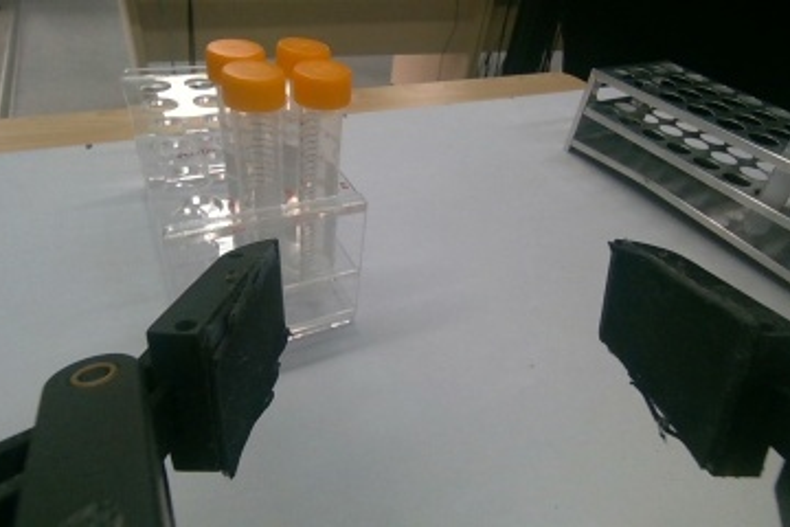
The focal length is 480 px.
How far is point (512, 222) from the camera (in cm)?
32.9
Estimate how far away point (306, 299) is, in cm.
21.7
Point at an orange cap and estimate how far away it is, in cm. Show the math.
Location: (251, 80)
Edge pixels: (222, 86), (284, 86)
Size in pixels = 284 - 222 = 62 px
Actual size: about 2.0 cm
Distance from the camera = focal length * actual size / size in pixels = 480 * 2.0 / 62 = 15.5 cm
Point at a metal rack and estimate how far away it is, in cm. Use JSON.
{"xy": [690, 110], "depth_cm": 34.0}
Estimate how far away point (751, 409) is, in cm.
6.9
